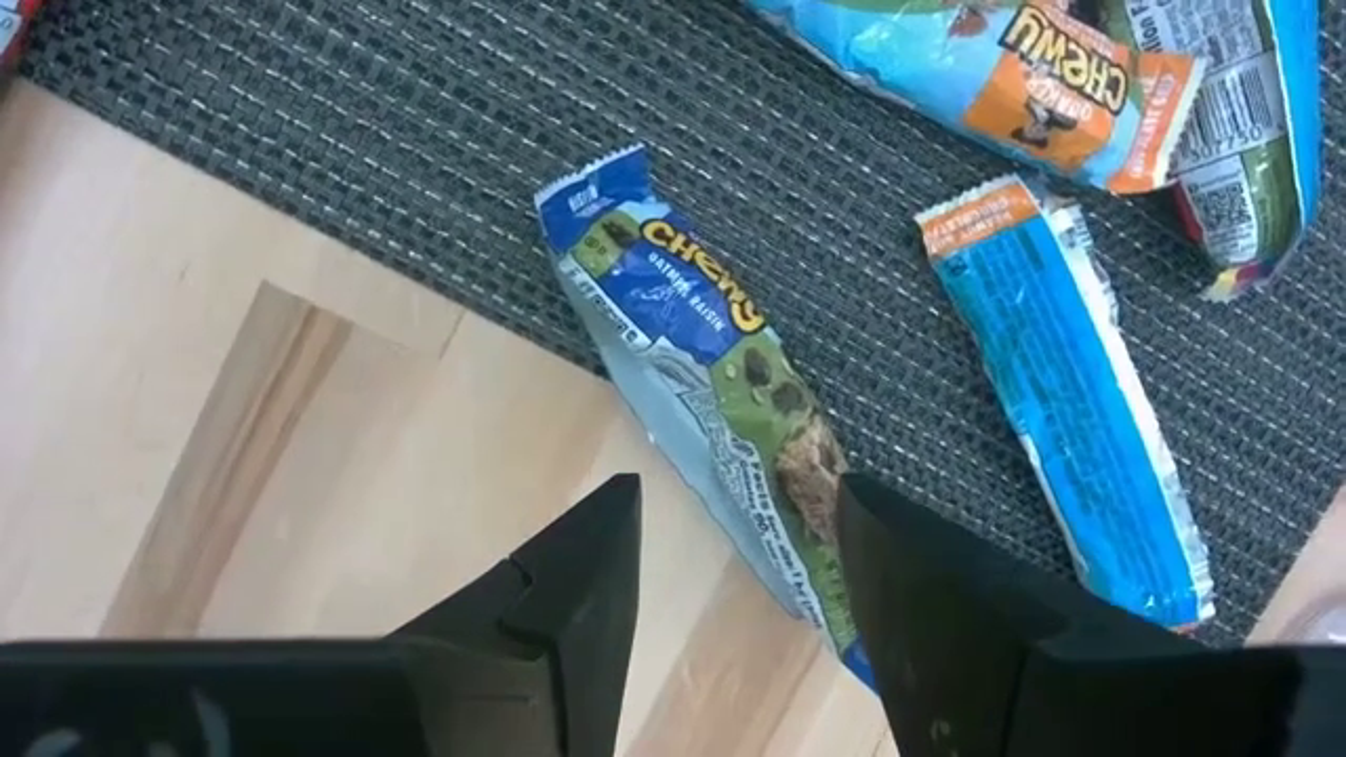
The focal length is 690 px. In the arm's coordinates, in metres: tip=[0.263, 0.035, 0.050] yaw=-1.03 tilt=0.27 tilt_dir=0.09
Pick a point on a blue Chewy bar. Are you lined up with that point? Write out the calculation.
Blue Chewy bar: pixel (705, 358)
Where the gripper would land: (702, 445)
Gap right in the picture: about -0.001 m
Gap up in the picture: about 0.020 m
Picture right, in the arm's axes = (cos(yaw), sin(yaw)) = (cos(-1.03), sin(-1.03)) = (0.515, -0.857)
Picture up, in the arm's axes = (-sin(yaw), cos(yaw)) = (0.857, 0.515)
Move = gap right * picture right + gap up * picture up = -0.001 * (0.515, -0.857) + 0.020 * (0.857, 0.515) = (0.017, 0.011) m
New position = tip + move = (0.263, 0.035) + (0.017, 0.011) = (0.280, 0.046) m
Length of the move = sqrt(0.017^2 + 0.011^2) = 0.02025 m
Lined up (within 0.02 m)? 0.02025 >= 0.02, so no
